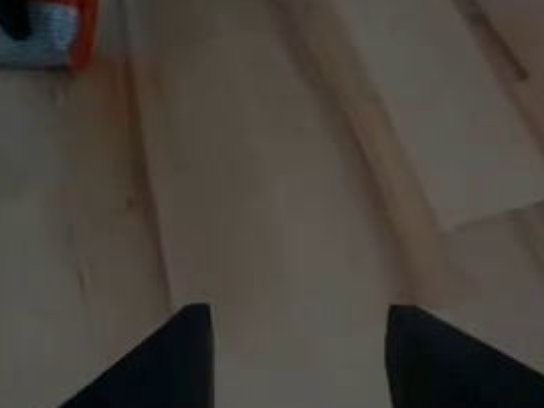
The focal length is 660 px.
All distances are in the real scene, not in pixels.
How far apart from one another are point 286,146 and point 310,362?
0.086m

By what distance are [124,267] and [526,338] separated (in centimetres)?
13.3

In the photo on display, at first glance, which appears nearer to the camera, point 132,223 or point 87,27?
point 132,223

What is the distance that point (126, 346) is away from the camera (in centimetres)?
21.3

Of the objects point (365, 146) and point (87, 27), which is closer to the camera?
point (365, 146)

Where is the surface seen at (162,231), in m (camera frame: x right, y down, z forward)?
(-0.040, 0.010, 0.237)

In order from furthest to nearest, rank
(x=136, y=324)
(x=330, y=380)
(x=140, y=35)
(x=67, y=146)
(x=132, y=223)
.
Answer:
(x=140, y=35), (x=67, y=146), (x=132, y=223), (x=136, y=324), (x=330, y=380)

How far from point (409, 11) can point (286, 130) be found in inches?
3.05

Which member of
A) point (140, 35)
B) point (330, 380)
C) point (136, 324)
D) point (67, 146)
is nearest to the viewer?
point (330, 380)

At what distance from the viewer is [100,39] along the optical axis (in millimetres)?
305

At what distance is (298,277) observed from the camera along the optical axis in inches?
8.52

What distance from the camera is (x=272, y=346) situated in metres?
0.205

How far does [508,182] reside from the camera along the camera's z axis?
223mm

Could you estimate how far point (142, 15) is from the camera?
0.310 m

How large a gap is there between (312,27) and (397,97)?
56 millimetres

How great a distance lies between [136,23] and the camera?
1.007 ft

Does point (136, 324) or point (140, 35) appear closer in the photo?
point (136, 324)

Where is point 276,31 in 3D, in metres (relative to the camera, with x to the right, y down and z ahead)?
(0.001, -0.075, 0.287)

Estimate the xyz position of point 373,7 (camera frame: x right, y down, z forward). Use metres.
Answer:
(0.043, -0.084, 0.283)

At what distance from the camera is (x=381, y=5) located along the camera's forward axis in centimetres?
28.3

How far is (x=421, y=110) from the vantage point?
24.7cm

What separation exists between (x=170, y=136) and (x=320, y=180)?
0.066 metres

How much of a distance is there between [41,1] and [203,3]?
7.2 cm
